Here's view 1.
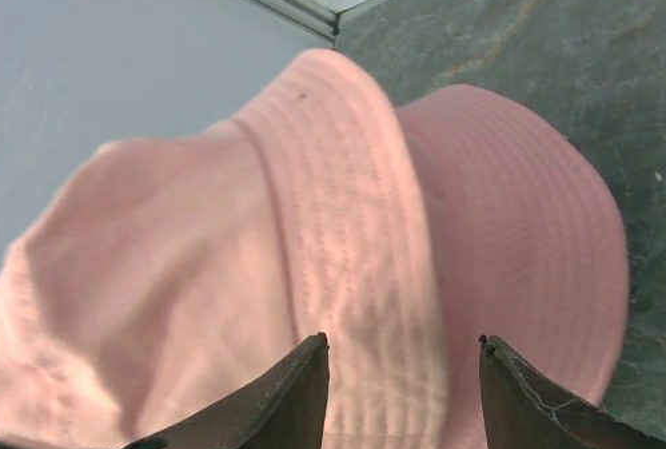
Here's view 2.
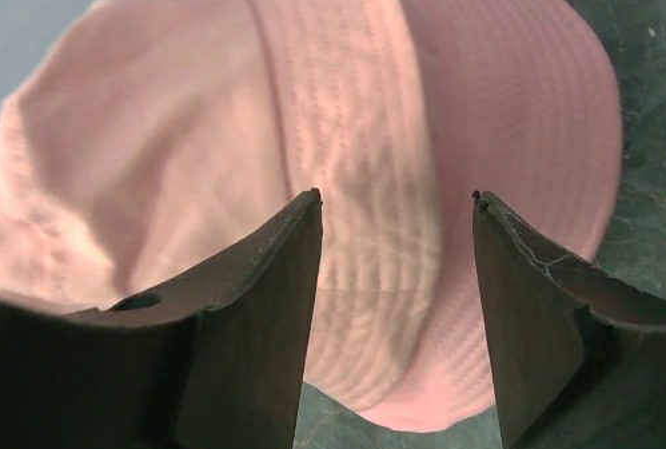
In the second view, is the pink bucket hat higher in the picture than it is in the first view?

yes

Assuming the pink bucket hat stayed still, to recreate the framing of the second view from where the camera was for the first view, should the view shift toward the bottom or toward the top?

toward the bottom

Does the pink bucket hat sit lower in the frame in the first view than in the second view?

yes

